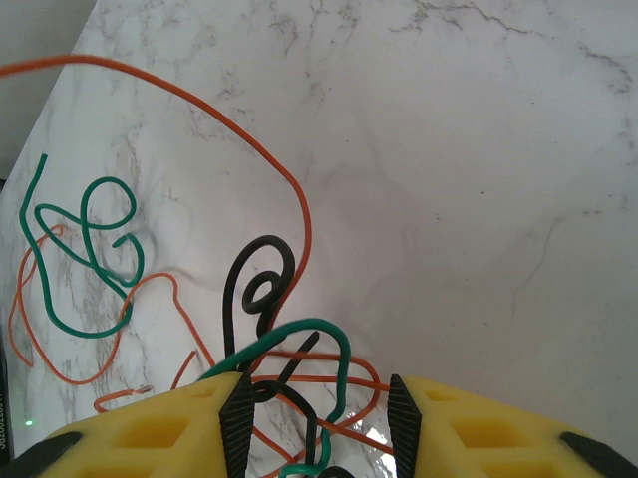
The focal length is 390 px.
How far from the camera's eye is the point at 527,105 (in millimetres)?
109

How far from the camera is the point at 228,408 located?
74 millimetres

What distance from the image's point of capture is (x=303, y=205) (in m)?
0.152

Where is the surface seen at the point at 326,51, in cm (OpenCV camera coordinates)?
(0.3, -7.9, 16.2)

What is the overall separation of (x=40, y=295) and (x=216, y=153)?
0.204 metres

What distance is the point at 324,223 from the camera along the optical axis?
0.144 metres

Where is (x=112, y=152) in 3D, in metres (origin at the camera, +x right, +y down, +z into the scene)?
(-0.142, -0.061, 0.268)

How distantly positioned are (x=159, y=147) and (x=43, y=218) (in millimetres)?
167

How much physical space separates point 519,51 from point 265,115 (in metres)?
0.104

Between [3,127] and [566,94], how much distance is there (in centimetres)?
53.3

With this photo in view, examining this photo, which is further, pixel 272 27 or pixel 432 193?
pixel 272 27

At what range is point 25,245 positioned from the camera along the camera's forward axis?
33.7 centimetres

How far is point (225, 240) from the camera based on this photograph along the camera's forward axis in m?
0.176

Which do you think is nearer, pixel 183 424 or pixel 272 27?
pixel 183 424

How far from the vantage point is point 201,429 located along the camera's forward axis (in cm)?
6.5

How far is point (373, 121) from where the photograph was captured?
14.0 centimetres

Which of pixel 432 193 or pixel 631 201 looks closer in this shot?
pixel 631 201
